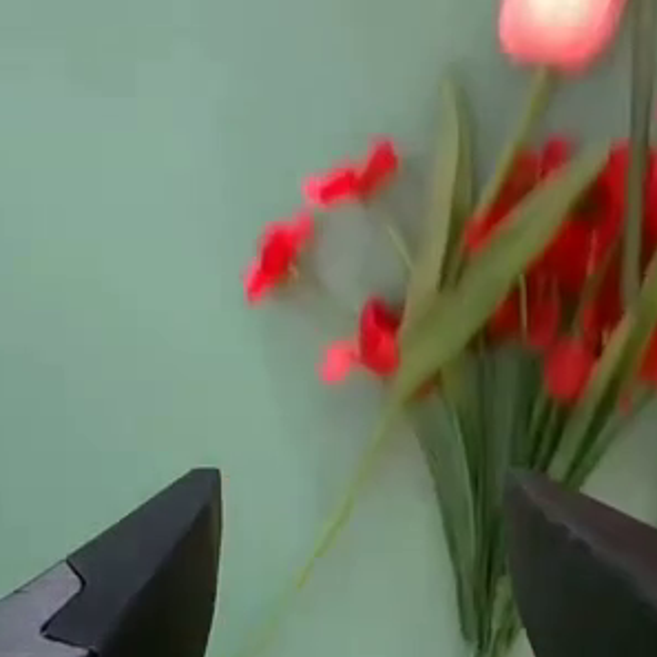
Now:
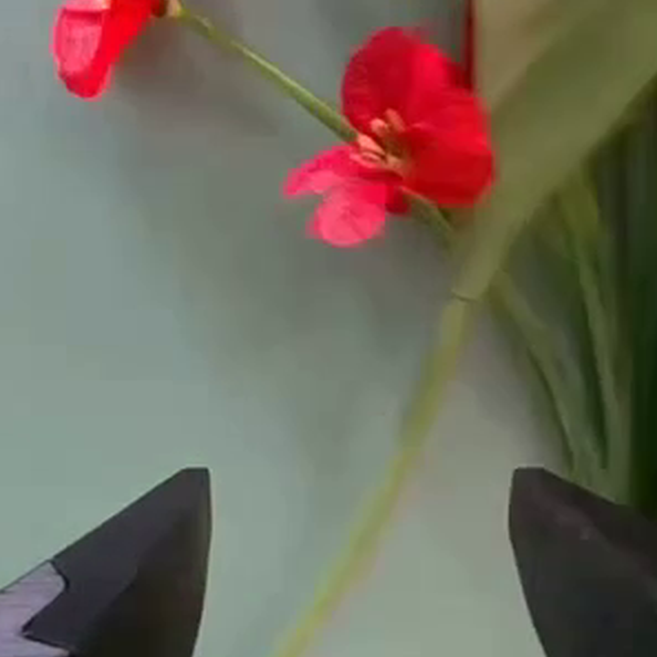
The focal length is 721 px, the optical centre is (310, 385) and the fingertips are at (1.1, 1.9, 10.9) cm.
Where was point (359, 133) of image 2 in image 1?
[354, 336]
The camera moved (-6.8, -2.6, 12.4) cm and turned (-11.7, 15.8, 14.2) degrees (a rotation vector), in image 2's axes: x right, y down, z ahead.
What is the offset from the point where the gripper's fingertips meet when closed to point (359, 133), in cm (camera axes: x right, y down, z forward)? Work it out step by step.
In image 1: (354, 336)
Lens distortion: small
With the camera's turn undone = (354, 336) rotated by (11.7, -15.8, -14.2) degrees = (118, 197)
Disparity in x = 118 - 359 = -241 px
Pixels from centre = 118 - 310 = -192 px
Depth = (focal length × move right - pixels from centre × move ahead) / disparity = (721 × (-6.8) - (-192) × 12.4) / (-241) = (-4902.8 - (-2380.8)) / (-241) = -2522 / (-241) = 10.5 cm
Right of the camera = (x - centre x) × depth / focal length = (359 - 310) × 10.5 / 721 = 0.7 cm
Down from the camera = (y - centre y) × depth / focal length = (133 - 385) × 10.5 / 721 = -3.7 cm
From the fingertips = (right, down, depth) - fingertips = (0.7, -3.7, 10.5) - (1.1, 1.9, 10.9) = (-0.4, -5.6, -0.4) cm
Between the fingers? no
